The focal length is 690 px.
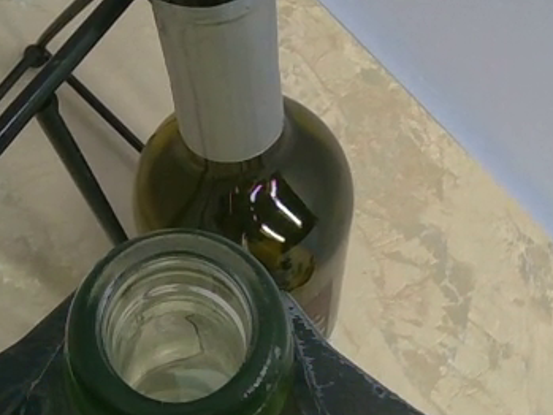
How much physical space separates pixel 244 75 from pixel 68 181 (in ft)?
0.723

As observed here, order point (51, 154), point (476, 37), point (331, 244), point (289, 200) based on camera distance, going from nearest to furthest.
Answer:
1. point (289, 200)
2. point (331, 244)
3. point (51, 154)
4. point (476, 37)

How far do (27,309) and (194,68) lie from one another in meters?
0.225

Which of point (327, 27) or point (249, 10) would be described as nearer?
point (249, 10)

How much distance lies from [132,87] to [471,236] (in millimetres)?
288

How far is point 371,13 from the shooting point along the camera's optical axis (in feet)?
1.514

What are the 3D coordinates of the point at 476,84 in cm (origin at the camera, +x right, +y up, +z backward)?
(13.7, 8.5, -48.2)

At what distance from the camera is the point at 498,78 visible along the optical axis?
0.468m

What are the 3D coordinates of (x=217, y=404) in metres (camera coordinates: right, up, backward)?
(-0.009, -0.030, -0.106)

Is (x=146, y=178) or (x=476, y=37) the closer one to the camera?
(x=146, y=178)

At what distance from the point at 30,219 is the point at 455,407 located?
1.094 ft

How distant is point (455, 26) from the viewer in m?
0.442

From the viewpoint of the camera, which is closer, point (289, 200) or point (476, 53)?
point (289, 200)

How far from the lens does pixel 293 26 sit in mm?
443

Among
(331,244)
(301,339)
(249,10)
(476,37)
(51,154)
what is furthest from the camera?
(476,37)

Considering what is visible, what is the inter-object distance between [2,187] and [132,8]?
125mm

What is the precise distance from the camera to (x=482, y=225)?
53.7cm

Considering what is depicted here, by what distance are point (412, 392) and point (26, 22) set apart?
0.345 meters

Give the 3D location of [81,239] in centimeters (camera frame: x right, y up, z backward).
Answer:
(-10.2, -1.7, -35.1)

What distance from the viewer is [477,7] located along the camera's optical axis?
0.421 meters

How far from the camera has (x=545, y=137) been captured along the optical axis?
497mm

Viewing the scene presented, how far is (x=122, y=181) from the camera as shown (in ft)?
1.205

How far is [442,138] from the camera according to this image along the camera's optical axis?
1.705 feet
